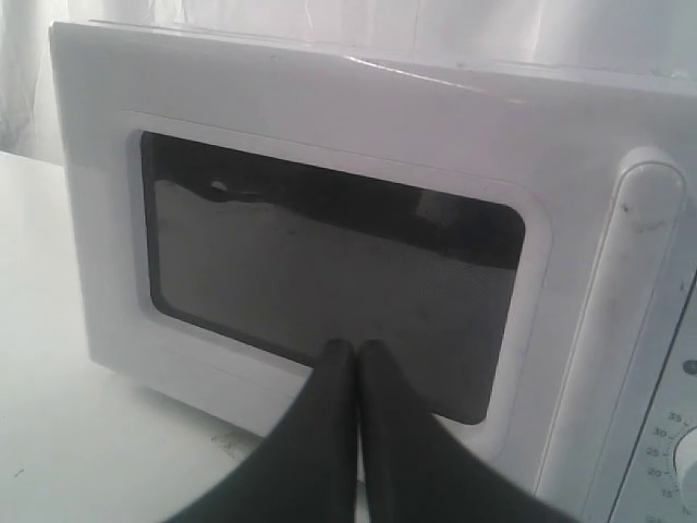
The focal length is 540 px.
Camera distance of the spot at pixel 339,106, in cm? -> 24.2 cm
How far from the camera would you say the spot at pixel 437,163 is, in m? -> 0.231 m
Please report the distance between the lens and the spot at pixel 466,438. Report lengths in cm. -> 27.6 cm
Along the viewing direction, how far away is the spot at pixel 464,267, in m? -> 0.250 m
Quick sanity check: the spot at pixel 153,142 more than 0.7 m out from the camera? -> No
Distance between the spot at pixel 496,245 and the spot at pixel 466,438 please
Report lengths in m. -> 0.106 m
